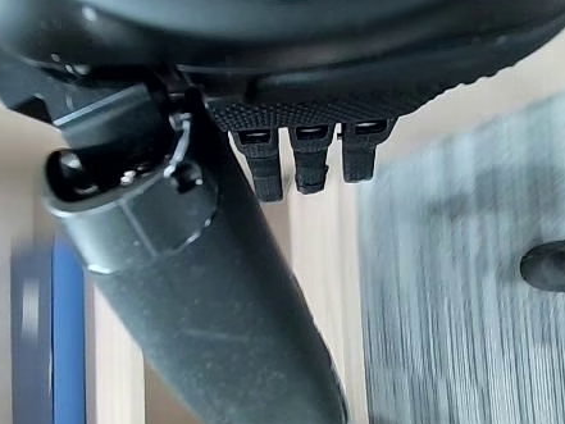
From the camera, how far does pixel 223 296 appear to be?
0.060 m

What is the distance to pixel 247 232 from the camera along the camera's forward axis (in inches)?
2.46

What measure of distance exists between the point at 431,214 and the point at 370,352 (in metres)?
0.267

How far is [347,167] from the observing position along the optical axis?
0.175 m

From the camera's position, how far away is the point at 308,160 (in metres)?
0.179

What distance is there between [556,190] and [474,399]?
1.088ft

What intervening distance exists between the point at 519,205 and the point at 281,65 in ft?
2.030

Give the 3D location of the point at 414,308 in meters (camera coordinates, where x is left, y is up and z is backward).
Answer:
(-0.221, -0.162, -0.659)

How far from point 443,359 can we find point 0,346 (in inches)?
26.14

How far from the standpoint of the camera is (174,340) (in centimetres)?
6.0

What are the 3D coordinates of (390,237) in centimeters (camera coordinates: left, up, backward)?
(-18.7, -4.5, -68.8)

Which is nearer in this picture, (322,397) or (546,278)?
(322,397)

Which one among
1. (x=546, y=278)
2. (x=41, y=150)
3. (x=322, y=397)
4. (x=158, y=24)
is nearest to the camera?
(x=158, y=24)

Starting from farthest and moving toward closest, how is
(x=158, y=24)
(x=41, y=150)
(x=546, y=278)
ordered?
(x=546, y=278), (x=41, y=150), (x=158, y=24)

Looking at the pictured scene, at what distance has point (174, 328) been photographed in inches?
2.33

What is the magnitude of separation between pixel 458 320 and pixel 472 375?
0.085 m

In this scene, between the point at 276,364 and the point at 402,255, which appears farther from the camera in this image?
the point at 402,255

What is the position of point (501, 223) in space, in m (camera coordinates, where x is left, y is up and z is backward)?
(-0.321, -0.018, -0.588)

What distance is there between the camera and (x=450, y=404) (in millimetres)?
625

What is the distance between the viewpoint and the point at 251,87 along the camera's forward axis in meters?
0.062

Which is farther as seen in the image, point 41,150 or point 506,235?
point 506,235

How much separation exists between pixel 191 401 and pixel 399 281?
65.2 centimetres

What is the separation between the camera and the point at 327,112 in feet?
0.253
